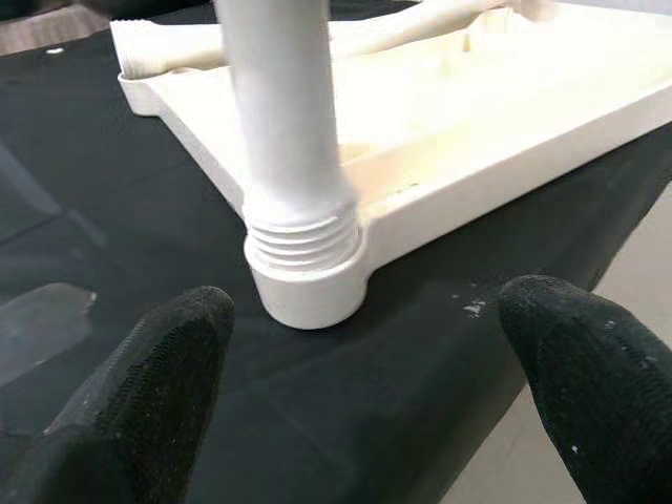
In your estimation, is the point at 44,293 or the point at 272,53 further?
the point at 44,293

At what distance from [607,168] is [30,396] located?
367mm

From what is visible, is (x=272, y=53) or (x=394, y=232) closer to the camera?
(x=272, y=53)

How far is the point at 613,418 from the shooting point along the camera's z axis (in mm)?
65

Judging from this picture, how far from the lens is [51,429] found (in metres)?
0.057

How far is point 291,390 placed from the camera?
18.7 cm

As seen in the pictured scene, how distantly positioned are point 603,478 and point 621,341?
0.072 ft

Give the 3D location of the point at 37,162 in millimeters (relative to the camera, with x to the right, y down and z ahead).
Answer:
(-270, -78, 382)

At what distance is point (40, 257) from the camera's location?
10.74 inches

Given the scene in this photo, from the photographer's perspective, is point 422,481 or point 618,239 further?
point 618,239

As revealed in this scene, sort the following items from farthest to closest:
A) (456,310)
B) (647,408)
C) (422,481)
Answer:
(456,310) > (422,481) > (647,408)

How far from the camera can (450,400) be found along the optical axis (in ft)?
0.595

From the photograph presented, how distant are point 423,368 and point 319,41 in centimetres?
13.9

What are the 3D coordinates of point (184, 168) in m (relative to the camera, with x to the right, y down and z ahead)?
(-0.125, -0.066, 0.345)

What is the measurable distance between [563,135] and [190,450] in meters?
0.273

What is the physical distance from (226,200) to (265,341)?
134 mm

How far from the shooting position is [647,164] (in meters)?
0.300

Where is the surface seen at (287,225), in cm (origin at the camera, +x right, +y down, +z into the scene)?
(-2.1, -1.0, 16.9)

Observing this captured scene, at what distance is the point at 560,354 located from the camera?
0.256 ft

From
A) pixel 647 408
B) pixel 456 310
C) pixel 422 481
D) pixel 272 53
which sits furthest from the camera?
pixel 456 310

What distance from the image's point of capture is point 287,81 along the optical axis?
0.453 ft

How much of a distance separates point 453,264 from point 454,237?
2.2cm

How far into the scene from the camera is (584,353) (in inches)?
2.84
